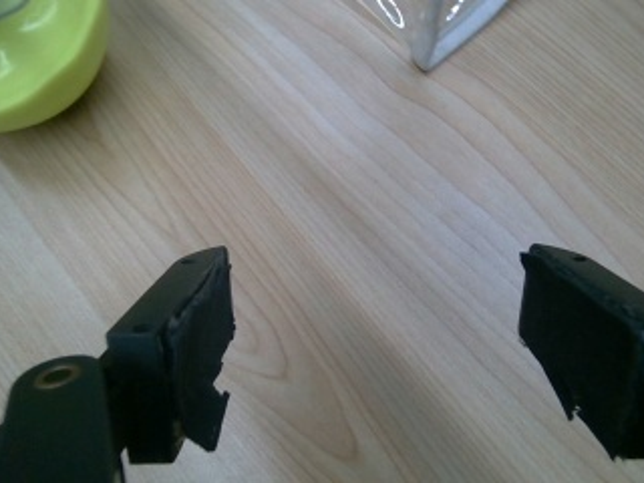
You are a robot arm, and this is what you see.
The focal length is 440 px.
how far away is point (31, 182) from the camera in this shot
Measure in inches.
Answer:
Close to 6.9 in.
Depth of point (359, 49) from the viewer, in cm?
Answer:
About 18.9 cm from the camera.
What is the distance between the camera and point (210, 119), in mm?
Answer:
The depth is 181 mm.
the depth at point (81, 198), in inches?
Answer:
Depth: 6.8 in.
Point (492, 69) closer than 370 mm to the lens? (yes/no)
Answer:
yes
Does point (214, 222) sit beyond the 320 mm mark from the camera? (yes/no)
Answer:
no
